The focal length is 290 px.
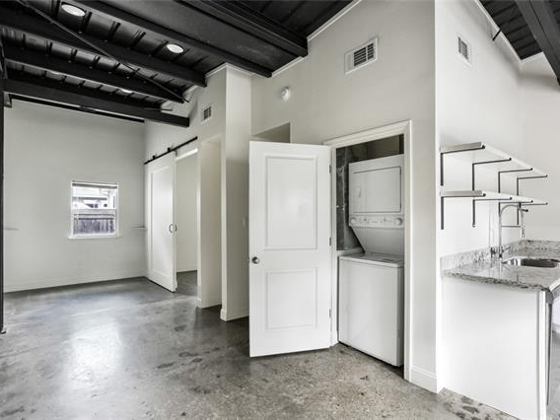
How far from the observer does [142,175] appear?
659 cm

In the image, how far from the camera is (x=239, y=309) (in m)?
3.84

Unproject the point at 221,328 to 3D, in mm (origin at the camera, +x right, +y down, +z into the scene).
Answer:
(-705, 1440, 3479)

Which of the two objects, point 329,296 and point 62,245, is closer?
point 329,296

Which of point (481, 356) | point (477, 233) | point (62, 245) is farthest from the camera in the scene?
point (62, 245)

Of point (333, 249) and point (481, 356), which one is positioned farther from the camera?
point (333, 249)

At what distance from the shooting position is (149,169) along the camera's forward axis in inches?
244

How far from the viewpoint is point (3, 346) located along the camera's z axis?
3077mm

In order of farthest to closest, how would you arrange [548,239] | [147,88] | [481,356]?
[147,88], [548,239], [481,356]

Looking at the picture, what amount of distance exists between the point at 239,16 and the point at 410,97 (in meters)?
1.68

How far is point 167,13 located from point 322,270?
273 centimetres

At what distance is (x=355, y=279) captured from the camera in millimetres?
2813

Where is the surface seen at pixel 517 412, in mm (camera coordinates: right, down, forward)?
(1591, 1359, 1862)

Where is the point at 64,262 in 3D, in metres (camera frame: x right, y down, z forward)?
(-4.22, 1.04, 5.74)

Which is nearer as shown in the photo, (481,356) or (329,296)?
(481,356)

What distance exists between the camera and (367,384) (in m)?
2.27

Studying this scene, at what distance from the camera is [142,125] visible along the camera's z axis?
21.6ft

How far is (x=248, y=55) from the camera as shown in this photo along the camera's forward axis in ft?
10.5

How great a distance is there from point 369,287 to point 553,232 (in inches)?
105

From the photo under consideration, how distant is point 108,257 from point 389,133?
242 inches

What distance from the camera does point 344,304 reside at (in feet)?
9.56

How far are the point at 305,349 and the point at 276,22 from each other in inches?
130

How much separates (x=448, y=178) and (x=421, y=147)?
1.14ft
